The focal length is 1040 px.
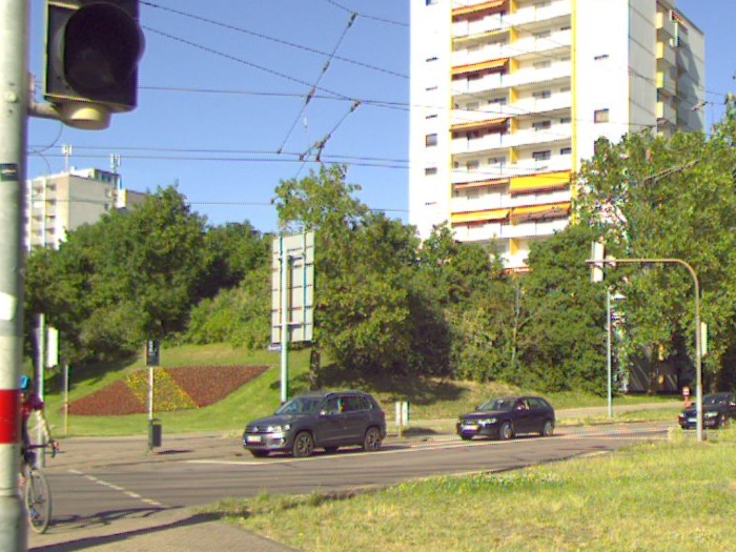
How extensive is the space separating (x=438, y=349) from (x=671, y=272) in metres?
18.4

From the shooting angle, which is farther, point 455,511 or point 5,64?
point 455,511

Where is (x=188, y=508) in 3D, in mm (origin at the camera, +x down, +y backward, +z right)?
(2795, -13093, -2203)

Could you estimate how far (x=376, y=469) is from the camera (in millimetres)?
19223

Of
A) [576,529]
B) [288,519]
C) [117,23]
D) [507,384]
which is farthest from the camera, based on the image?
[507,384]

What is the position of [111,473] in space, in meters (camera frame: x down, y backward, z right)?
(3.64, -20.23, -4.80)

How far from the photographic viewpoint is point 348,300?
165 feet

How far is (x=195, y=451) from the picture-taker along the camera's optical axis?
2694 centimetres

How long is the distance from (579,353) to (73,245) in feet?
114

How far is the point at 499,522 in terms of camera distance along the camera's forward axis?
1086 centimetres

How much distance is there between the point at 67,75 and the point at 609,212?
7412cm

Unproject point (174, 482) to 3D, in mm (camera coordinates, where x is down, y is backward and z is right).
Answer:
(3361, -17825, -3235)

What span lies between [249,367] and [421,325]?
9.83 meters

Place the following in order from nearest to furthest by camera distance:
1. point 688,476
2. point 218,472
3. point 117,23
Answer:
point 117,23 < point 688,476 < point 218,472

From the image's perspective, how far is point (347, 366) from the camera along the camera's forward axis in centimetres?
5681

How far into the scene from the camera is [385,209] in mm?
73702

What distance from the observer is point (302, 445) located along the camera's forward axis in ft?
87.5

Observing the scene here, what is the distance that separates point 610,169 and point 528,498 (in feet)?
201

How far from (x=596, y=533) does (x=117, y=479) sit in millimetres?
11049

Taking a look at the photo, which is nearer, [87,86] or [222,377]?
[87,86]

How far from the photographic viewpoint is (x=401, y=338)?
5278cm

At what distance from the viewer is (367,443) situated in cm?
2797

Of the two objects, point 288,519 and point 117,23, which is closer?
point 117,23
